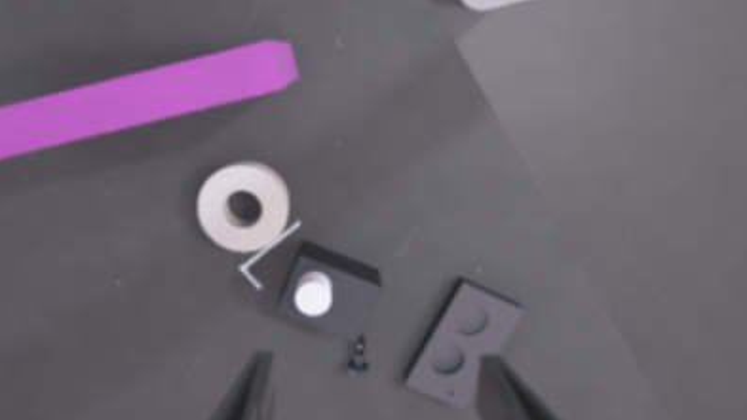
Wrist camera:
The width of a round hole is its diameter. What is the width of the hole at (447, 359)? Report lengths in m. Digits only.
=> 0.03
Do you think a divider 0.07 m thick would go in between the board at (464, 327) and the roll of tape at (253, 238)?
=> yep
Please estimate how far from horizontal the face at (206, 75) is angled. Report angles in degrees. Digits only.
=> 0
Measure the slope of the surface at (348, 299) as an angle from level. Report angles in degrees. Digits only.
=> 0
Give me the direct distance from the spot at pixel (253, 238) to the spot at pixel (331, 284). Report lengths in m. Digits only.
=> 0.07
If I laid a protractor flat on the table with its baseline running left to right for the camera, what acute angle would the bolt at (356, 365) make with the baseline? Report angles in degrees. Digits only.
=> 84
